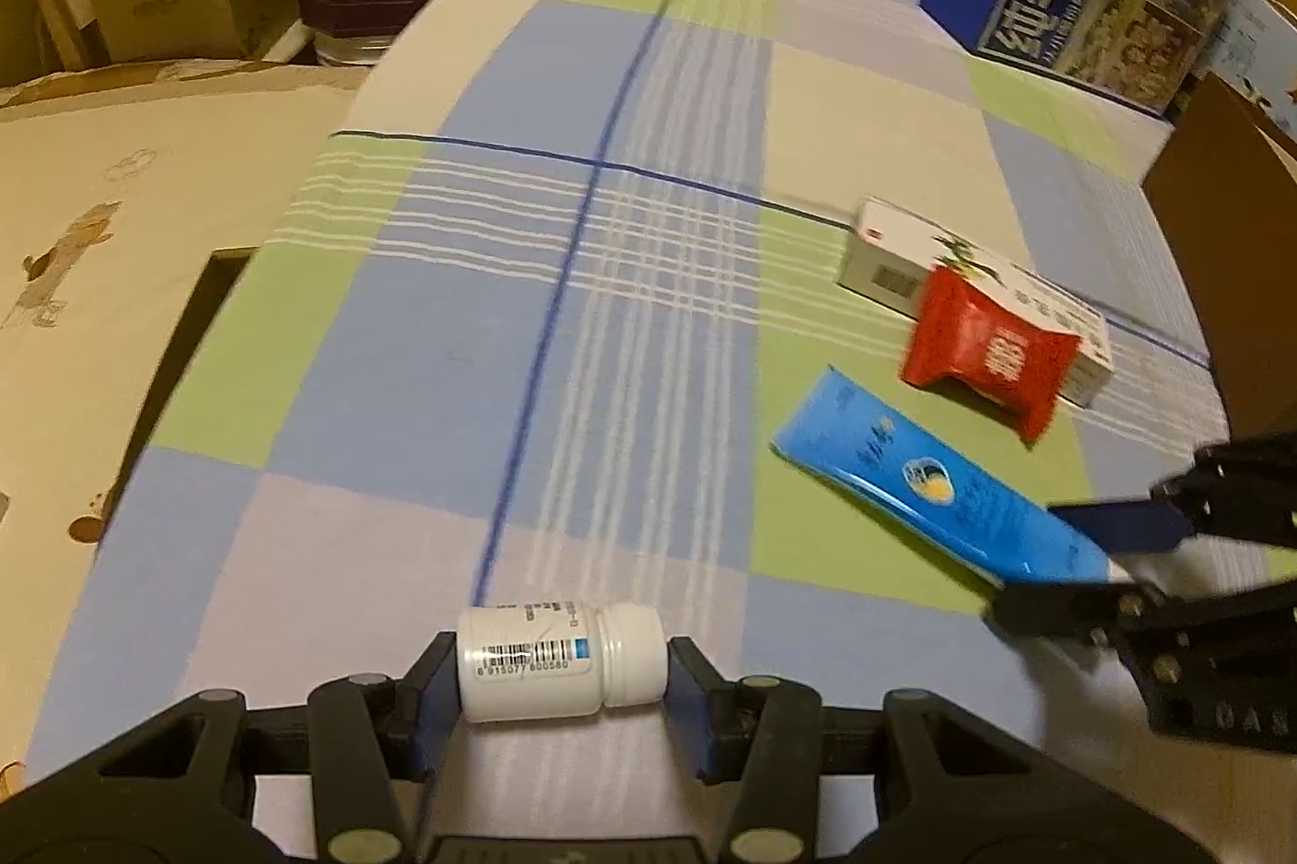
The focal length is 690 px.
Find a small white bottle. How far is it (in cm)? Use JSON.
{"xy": [535, 658], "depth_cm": 14.2}
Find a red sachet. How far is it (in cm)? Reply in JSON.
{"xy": [964, 338], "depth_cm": 21.7}
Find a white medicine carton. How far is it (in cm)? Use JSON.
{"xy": [893, 254], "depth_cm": 22.9}
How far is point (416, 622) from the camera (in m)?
0.178
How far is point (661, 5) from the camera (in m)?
0.356
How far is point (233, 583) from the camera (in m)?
0.179
